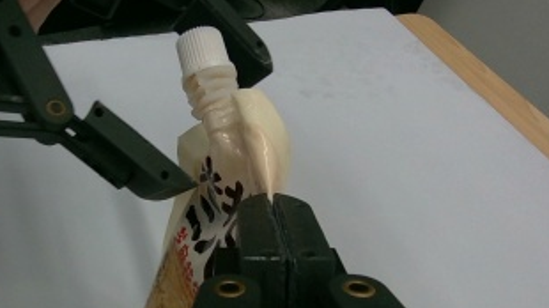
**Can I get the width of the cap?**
0.5 in

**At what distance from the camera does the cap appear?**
4.0 in

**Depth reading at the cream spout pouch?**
3.9 in

